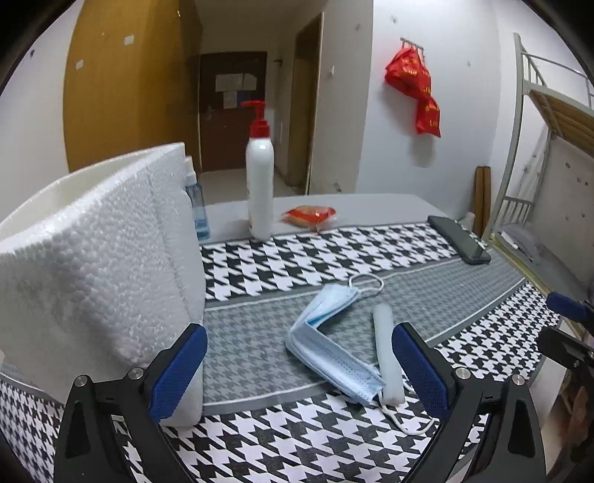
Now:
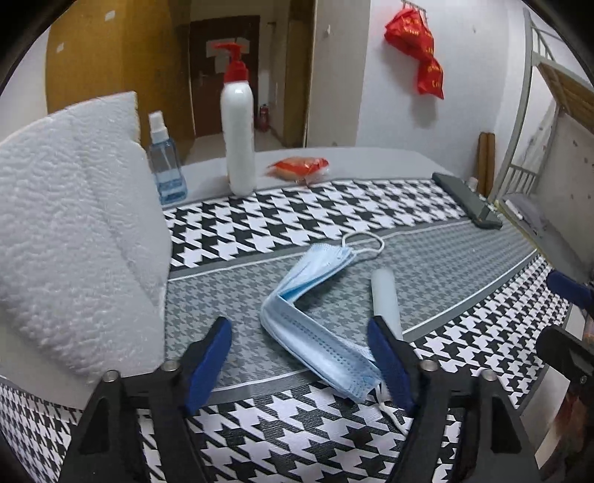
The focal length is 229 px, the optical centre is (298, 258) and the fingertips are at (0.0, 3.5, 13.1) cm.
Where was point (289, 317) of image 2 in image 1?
[312, 339]
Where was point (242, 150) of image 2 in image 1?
[264, 200]
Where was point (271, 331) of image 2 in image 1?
[297, 352]
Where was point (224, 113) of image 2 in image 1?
[248, 165]
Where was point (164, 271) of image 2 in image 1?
[202, 302]
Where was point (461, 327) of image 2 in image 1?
[449, 349]
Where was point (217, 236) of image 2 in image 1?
[242, 274]
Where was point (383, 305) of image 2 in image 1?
[382, 333]
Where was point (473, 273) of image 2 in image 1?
[461, 304]
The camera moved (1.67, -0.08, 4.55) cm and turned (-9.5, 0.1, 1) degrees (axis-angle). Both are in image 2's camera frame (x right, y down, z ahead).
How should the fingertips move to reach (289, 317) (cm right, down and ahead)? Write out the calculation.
Same point in image 1: (312, 339)
Lens distortion: small
Without the rotation = (312, 339) rotated by (9.5, -0.1, -1) degrees = (312, 298)
Parallax in x = 312 - 289 = 23 px
Pixels from centre = 312 - 298 = 14 px
Depth = (focal length * move right - pixels from centre * move ahead) / parallax = (229 * 1.67 - 14 * 4.55) / 23 = (382.43 - 63.7) / 23 = 318.73 / 23 = 13.9 cm
Right of the camera = (x - centre x) * depth / focal length = (289 - 298) * 13.9 / 229 = -0.5 cm
Down from the camera = (y - centre y) * depth / focal length = (317 - 258) * 13.9 / 229 = 3.6 cm
From the fingertips = (right, down, depth) - fingertips = (-0.5, 3.6, 13.9) - (0.0, 3.5, 13.1) = (-0.5, 0.1, 0.8) cm
Between the fingers? maybe
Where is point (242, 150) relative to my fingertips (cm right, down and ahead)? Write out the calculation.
Same point in image 1: (264, 200)
Lens distortion: too large to triangulate
Depth by eye ~ 24.1 cm
Right of the camera ~ -6.5 cm
Down from the camera ~ -12.6 cm
From the fingertips = (right, down, depth) - fingertips = (-6.5, -12.6, 24.1) - (0.0, 3.5, 13.1) = (-6.5, -16.1, 11.0) cm
Between the fingers? no
